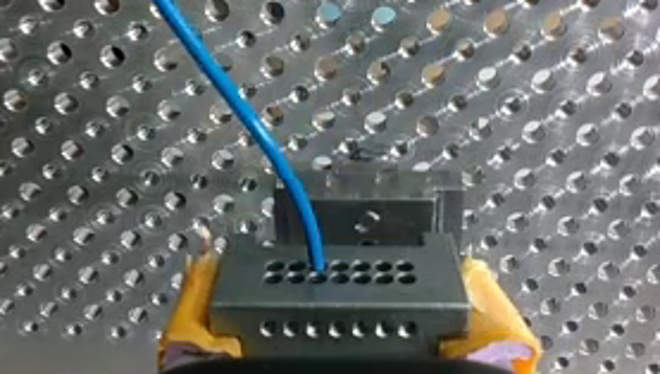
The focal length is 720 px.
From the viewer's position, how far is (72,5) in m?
0.26

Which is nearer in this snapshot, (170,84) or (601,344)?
(170,84)

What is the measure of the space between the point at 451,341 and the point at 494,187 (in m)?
0.18

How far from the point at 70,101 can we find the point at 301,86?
92mm

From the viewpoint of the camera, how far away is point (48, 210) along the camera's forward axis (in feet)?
1.00

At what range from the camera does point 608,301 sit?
30.9 cm

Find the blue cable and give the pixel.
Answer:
[203,63]

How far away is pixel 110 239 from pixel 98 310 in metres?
0.04

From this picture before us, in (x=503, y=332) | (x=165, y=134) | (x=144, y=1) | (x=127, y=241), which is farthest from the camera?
(x=127, y=241)

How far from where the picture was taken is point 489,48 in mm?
262

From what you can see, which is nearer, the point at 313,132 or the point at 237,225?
the point at 313,132

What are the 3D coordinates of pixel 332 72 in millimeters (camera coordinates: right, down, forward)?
(1, -43, 270)

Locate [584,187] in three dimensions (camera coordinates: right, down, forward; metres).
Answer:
(0.101, 0.000, 0.286)

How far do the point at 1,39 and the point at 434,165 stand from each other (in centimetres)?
17.3

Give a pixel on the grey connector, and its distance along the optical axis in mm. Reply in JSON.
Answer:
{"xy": [339, 289], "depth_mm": 118}

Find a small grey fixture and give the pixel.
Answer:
(363, 215)

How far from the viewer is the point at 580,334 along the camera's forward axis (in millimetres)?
318

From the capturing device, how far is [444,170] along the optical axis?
0.28 metres

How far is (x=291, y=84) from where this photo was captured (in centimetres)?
27.2

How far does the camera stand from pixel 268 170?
291mm
